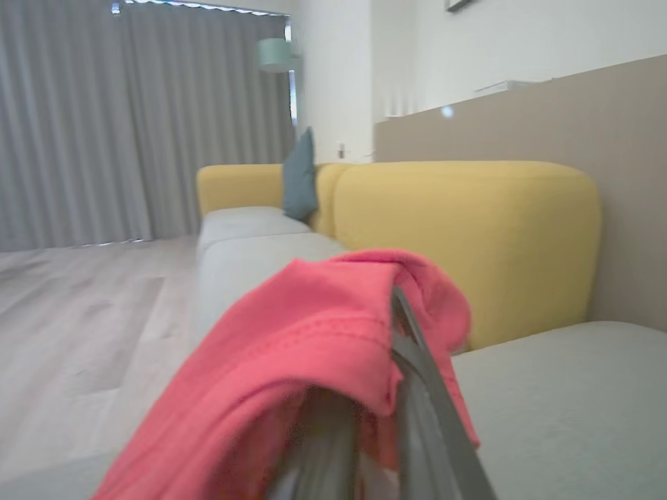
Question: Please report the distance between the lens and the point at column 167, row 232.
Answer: 3.55 m

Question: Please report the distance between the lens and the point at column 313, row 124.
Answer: 3.04 m

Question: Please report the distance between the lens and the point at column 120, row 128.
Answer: 3.27 m

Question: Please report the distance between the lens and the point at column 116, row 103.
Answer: 3.22 m

